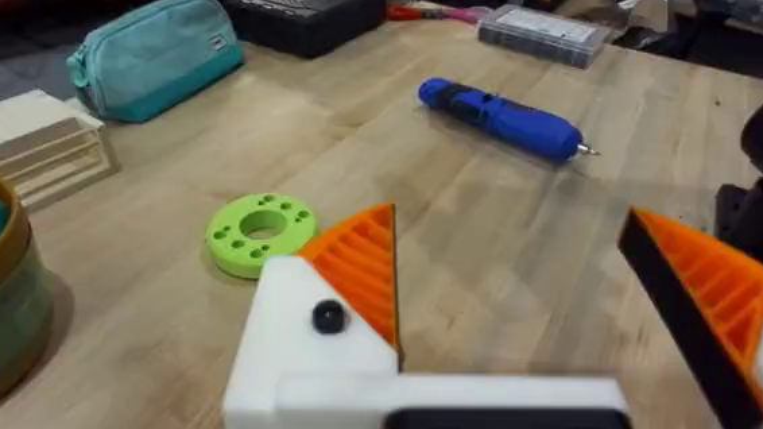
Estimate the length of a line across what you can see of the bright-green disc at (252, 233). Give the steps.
True span ~ 8.6 cm
Edges: (215, 258), (301, 202)
Apparent span = sqrt((301 - 215)**2 + (258 - 202)**2) = 103 px
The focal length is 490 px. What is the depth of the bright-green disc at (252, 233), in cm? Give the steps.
Depth = focal length * true span / apparent span = 490 * 8.6 / 103 = 40.9 cm
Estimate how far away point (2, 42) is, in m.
1.319
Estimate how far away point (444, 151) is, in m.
0.550
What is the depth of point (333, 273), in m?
0.156
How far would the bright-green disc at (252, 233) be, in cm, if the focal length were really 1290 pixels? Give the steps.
Depth = focal length * true span / apparent span = 1290 * 8.6 / 103 = 107.7 cm
